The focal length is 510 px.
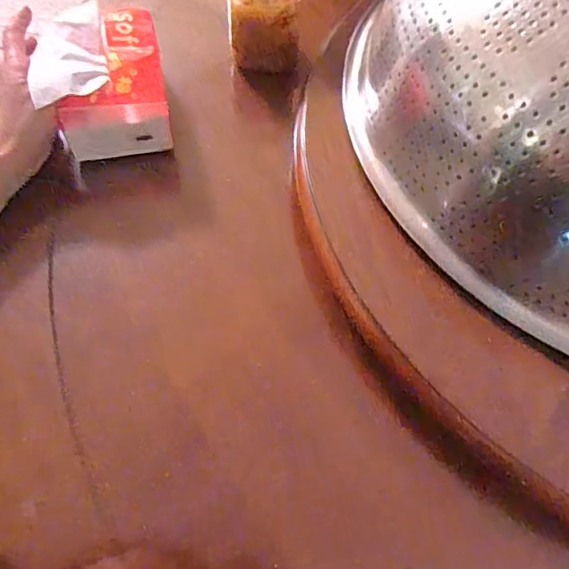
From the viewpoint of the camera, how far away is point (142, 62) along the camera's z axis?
437mm

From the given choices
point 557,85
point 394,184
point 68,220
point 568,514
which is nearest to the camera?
point 557,85

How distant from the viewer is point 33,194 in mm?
429

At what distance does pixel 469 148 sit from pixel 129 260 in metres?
0.281

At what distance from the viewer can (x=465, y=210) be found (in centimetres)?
34.3

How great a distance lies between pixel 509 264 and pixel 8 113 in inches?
15.70

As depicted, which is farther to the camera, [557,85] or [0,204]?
[0,204]

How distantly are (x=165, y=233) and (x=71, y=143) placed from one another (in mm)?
114

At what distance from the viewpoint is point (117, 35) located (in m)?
0.459

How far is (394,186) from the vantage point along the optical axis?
0.397 metres

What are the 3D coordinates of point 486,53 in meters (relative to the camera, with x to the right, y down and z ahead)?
(0.118, -0.135, 0.303)

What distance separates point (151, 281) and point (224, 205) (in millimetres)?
93

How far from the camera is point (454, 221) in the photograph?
0.353 meters

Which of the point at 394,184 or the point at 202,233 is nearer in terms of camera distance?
the point at 394,184

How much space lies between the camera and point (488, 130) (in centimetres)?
31.0

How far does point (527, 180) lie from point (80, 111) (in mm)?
343

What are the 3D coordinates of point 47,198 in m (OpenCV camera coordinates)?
(-0.203, -0.074, 0.435)

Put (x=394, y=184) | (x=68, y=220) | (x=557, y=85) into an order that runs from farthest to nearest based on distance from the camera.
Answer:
(x=68, y=220) > (x=394, y=184) > (x=557, y=85)

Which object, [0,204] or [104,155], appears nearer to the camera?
[0,204]

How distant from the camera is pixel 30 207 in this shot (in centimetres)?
42.8

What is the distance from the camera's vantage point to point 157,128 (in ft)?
1.461

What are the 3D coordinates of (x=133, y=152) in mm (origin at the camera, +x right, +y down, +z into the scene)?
(-138, -121, 464)

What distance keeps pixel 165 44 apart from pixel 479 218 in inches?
23.64
